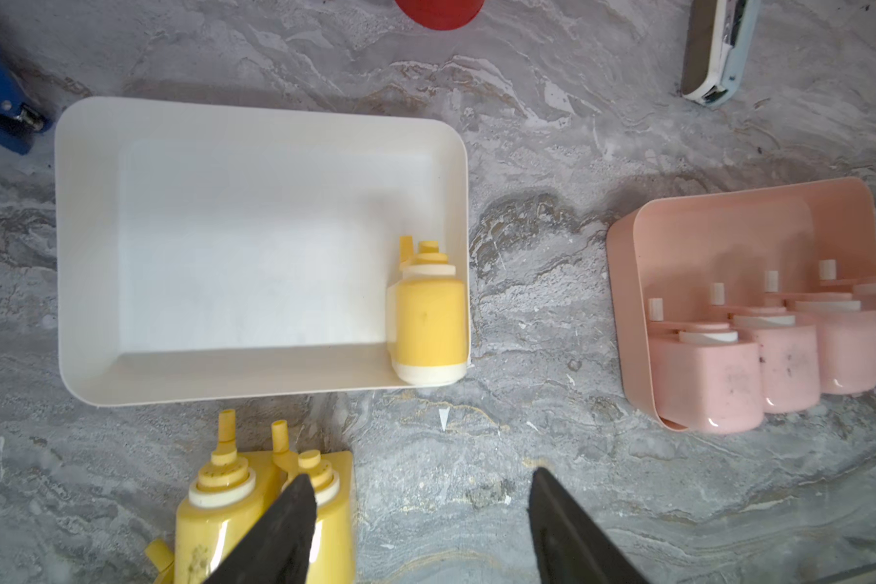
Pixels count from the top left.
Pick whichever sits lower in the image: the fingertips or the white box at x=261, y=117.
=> the fingertips
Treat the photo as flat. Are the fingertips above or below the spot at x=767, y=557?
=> above
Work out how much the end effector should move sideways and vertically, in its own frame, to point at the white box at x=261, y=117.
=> left: 4.4in and up: 3.6in
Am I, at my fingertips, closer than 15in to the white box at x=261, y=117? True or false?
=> true
